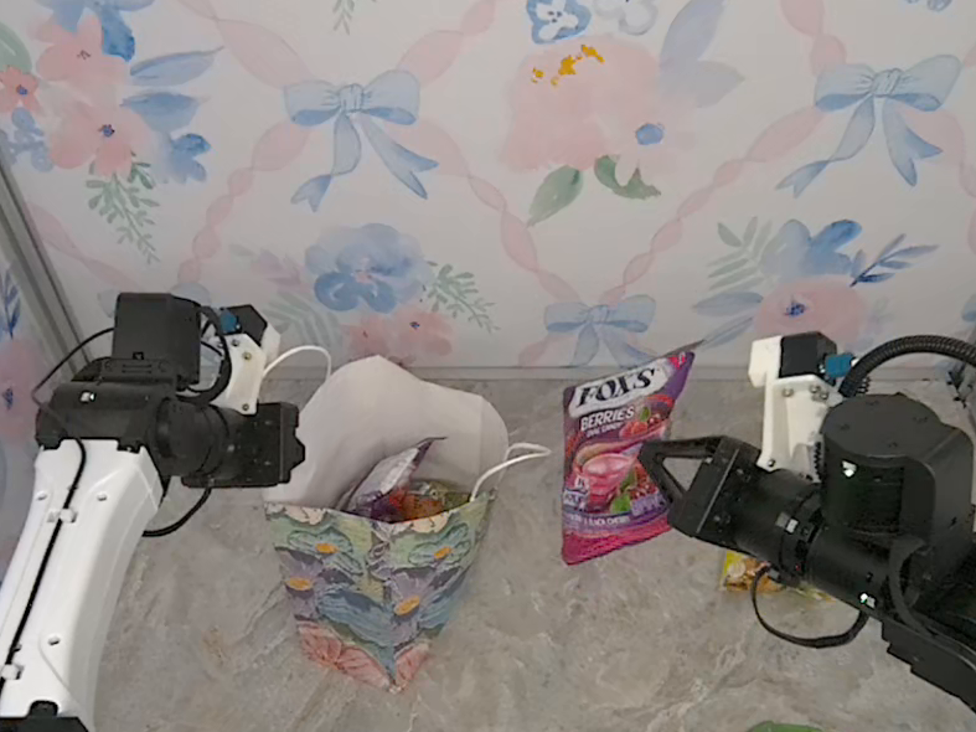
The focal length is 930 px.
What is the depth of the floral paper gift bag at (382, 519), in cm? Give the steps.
Opposite edges: (336, 666), (429, 372)
Real size: about 31.8 cm
Size in the image = sqrt((429 - 336)^2 + (666 - 372)^2) = 308 px
Distance = focal length * real size / size in the image = 930 * 31.8 / 308 = 96.0 cm
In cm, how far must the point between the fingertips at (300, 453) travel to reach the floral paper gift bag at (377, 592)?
14.3
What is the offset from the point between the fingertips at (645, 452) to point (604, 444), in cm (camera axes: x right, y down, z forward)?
-2.4, -0.6, 3.7
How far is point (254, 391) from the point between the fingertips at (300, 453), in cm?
10.8
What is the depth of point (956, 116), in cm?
99.2
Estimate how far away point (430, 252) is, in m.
1.135
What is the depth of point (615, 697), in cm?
94.9
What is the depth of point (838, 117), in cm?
99.6
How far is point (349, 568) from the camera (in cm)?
81.6
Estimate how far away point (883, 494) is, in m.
0.475
